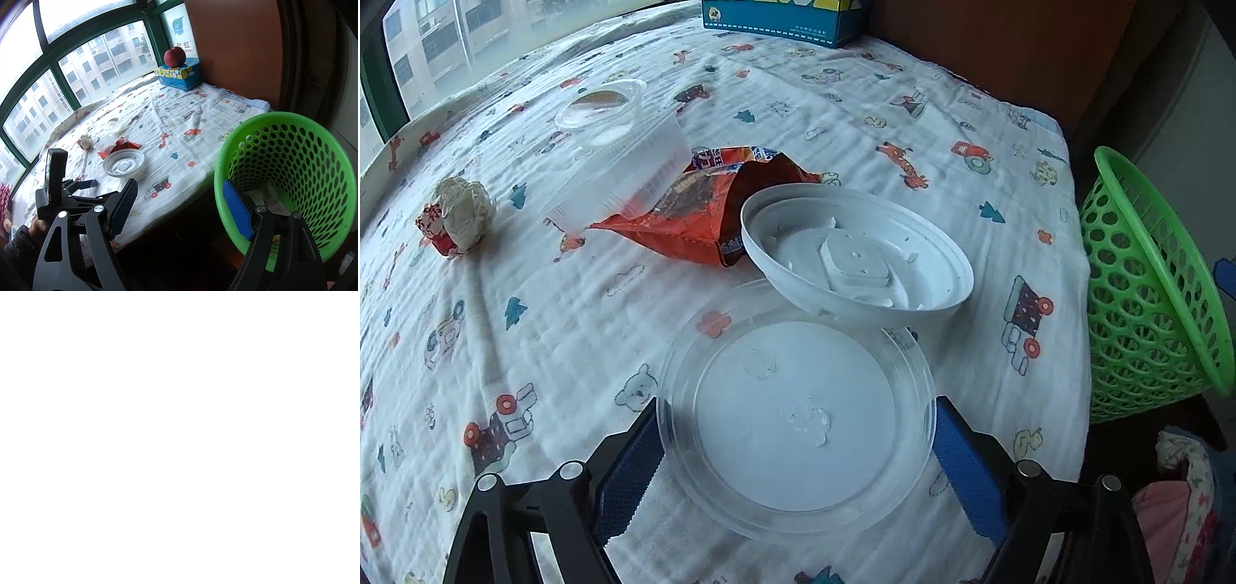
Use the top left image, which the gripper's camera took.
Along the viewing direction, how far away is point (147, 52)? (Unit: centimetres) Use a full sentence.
The range from the camera to point (147, 52) is 71.4 centimetres.
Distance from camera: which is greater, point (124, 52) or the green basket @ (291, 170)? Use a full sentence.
Checking point (124, 52) against the green basket @ (291, 170), the farther from the camera turns out to be point (124, 52).
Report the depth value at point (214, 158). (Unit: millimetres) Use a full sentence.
From the lens, point (214, 158) is about 243 millimetres away.
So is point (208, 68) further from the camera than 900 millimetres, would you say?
Nope
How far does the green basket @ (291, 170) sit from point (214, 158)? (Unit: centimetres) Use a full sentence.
As the crow flies, point (214, 158) to the green basket @ (291, 170) is 22.2 centimetres.
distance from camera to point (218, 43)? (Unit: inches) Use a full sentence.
The depth of point (218, 43) is 12.1 inches.
